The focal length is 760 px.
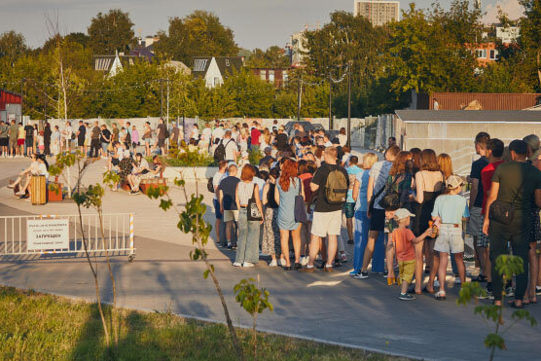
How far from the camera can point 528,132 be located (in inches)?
827

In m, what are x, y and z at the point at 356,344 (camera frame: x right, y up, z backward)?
(0.89, -1.71, -7.89)

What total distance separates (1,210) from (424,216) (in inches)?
526

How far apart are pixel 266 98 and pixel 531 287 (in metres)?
60.7

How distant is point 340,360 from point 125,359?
2086mm

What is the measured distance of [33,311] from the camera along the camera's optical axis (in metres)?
9.56

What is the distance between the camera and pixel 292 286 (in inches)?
433

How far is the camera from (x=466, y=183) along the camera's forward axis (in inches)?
571

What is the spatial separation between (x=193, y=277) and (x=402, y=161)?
3837 millimetres

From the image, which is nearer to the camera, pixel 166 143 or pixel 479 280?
pixel 479 280

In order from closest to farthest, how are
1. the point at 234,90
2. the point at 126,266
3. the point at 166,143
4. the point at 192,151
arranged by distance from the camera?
1. the point at 192,151
2. the point at 126,266
3. the point at 166,143
4. the point at 234,90

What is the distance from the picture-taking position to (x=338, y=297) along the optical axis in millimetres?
10260

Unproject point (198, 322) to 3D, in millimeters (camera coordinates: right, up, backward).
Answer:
(-844, -1676, -8962)

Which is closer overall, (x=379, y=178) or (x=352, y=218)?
(x=379, y=178)

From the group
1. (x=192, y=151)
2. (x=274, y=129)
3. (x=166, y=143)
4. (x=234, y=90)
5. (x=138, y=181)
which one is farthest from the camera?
(x=234, y=90)

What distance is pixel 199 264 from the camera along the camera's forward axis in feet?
43.8

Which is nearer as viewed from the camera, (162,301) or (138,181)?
(162,301)

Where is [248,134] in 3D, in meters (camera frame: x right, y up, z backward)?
(-0.89, 1.85, -30.85)

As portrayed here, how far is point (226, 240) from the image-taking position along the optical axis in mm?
14898

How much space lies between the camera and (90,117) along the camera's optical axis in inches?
2609

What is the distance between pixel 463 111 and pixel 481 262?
14.7m

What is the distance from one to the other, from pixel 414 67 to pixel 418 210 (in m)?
45.6

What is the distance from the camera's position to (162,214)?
64.7 feet
